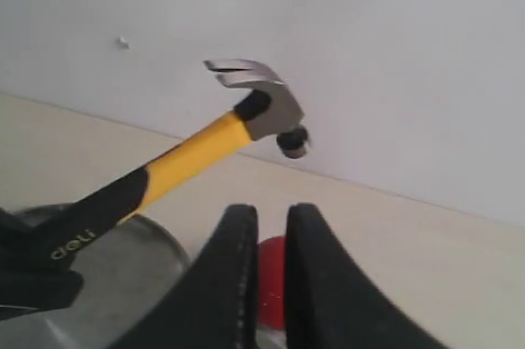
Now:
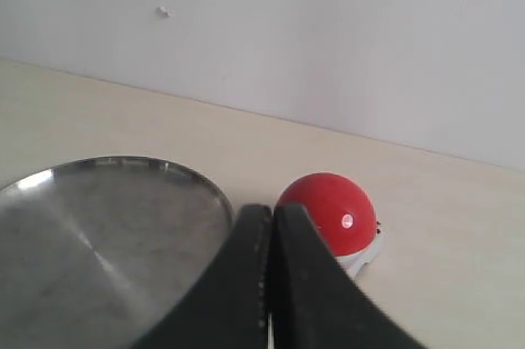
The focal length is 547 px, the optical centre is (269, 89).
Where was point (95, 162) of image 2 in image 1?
[46, 210]
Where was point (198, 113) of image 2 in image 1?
[163, 150]
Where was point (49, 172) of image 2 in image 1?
out of view
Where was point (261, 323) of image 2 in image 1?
on the gripper
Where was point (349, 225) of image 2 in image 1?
hidden
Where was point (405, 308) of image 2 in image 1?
out of view
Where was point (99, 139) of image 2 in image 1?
[57, 178]
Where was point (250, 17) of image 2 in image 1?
[220, 56]
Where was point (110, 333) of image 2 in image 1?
out of view
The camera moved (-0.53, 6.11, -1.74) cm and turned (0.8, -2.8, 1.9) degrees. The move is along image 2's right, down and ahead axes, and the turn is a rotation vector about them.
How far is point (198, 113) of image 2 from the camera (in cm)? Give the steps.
Same point in image 1: (163, 150)
Lens distortion: small
Without the rotation = (163, 150) rotated by (-0.8, 2.8, -1.9) degrees = (193, 160)
Shift in y = 160 − 113 = 47 px
Pixels from centre = 160 − 89 = 71 px
Depth = (focal length × move down − pixels from centre × move ahead) / shift = (547 × 6.11 − 71 × (-1.74)) / 47 = (3342.17 − (-123.54)) / 47 = 3465.71 / 47 = 73.7 cm
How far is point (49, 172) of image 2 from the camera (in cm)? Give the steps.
Same point in image 1: out of view, so can't triangulate
Depth by eye ≈ 58.1 cm
